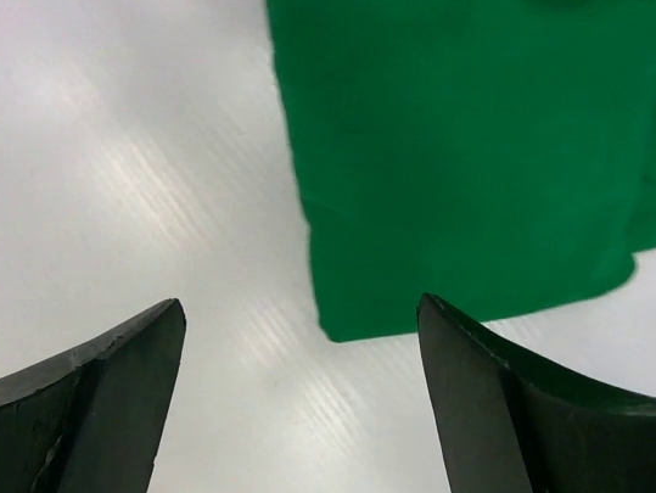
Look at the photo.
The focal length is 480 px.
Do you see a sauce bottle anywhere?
No.
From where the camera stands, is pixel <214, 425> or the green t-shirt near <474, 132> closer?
green t-shirt near <474, 132>
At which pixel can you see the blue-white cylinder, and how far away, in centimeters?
Blue-white cylinder not found.
